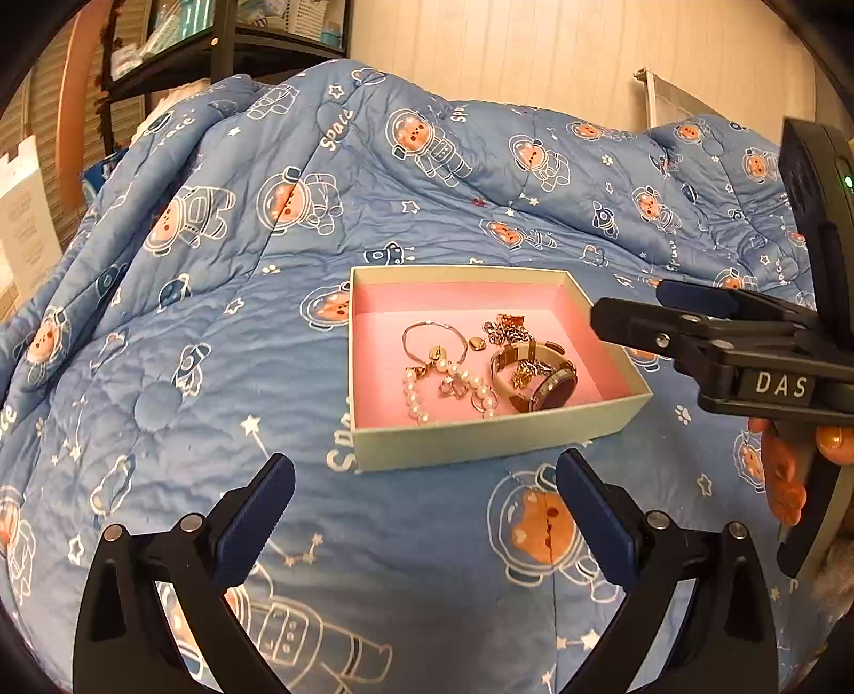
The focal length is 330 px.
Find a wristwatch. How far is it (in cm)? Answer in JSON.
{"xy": [550, 396], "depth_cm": 20.5}
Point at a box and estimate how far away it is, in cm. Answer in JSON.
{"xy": [464, 297], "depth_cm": 28.9}
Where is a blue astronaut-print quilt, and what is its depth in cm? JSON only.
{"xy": [182, 345], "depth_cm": 23.5}
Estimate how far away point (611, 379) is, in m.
0.231
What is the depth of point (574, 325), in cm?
28.0
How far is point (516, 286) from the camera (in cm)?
28.7
